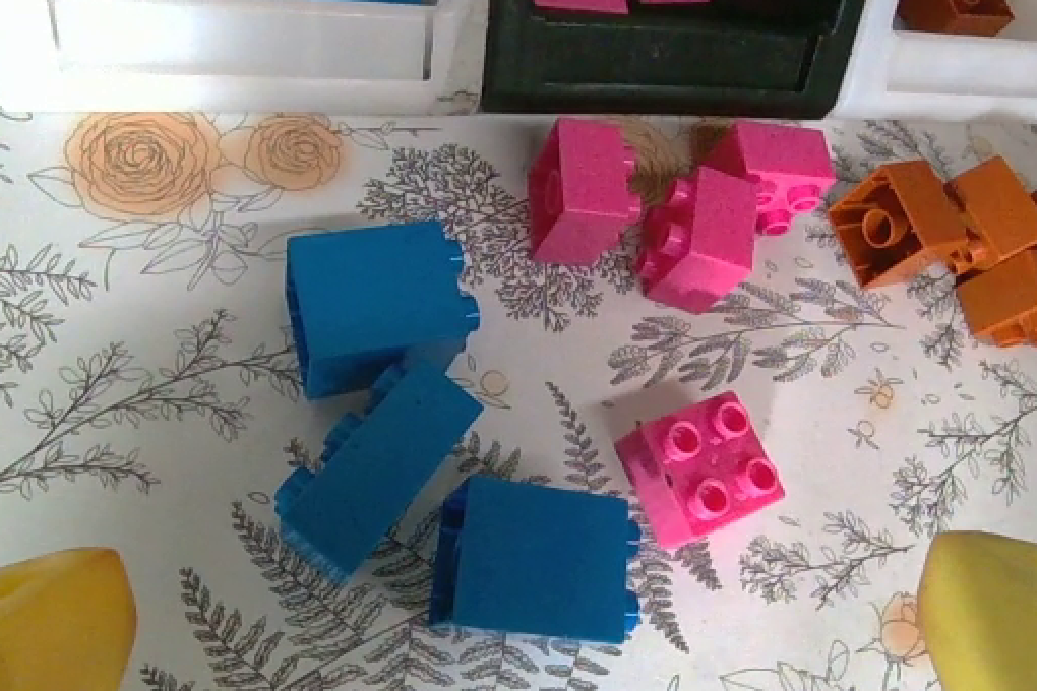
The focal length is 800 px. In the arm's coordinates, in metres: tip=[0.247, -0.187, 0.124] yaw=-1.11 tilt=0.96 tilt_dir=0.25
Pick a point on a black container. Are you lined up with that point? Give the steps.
Black container: pixel (761, 47)
Where the gripper would land if it went straight down: (391, 639)
Offset right in the picture ≈ 0.097 m
Offset up in the picture ≈ 0.165 m
Picture right, in the arm's axes = (cos(yaw), sin(yaw)) = (cos(-1.11), sin(-1.11)) = (0.445, -0.896)
Picture up, in the arm's axes = (-sin(yaw), cos(yaw)) = (0.896, 0.445)
Move = offset right × picture right + offset up × picture up = 0.097 × (0.445, -0.896) + 0.165 × (0.896, 0.445) = (0.191, -0.013) m
Goal = tip + move = (0.247, -0.187) + (0.191, -0.013) = (0.438, -0.200) m
Distance to move = √(0.191² + (-0.013)²) = 0.191 m
Lined up (within 0.02 m)? 0.191 ≥ 0.02, so no
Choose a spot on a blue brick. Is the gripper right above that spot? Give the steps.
Blue brick: pixel (531, 559)
Where the gripper would land if it went straight down: (391, 639)
Offset right in the picture ≈ 0.025 m
Offset up in the picture ≈ 0.014 m
Picture right, in the arm's axes = (cos(yaw), sin(yaw)) = (cos(-1.11), sin(-1.11)) = (0.445, -0.896)
Picture up, in the arm's axes = (-sin(yaw), cos(yaw)) = (0.896, 0.445)
Move = offset right × picture right + offset up × picture up = 0.025 × (0.445, -0.896) + 0.014 × (0.896, 0.445) = (0.024, -0.016) m
Goal = tip + move = (0.247, -0.187) + (0.024, -0.016) = (0.271, -0.203) m
Distance to move = √(0.024² + (-0.016)²) = 0.029 m
Lined up (within 0.02 m)? 0.029 ≥ 0.02, so no
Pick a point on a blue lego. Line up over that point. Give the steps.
Blue lego: pixel (336, 513)
Where the gripper would land if it went straight down: (391, 639)
Offset right in the picture ≈ -0.018 m
Offset up in the picture ≈ 0.022 m
Picture right, in the arm's axes = (cos(yaw), sin(yaw)) = (cos(-1.11), sin(-1.11)) = (0.445, -0.896)
Picture up, in the arm's axes = (-sin(yaw), cos(yaw)) = (0.896, 0.445)
Move = offset right × picture right + offset up × picture up = -0.018 × (0.445, -0.896) + 0.022 × (0.896, 0.445) = (0.012, 0.026) m
Goal = tip + move = (0.247, -0.187) + (0.012, 0.026) = (0.259, -0.161) m
Distance to move = √(0.012² + 0.026²) = 0.029 m
Lined up before the move (within 0.02 m)? 0.029 ≥ 0.02, so no
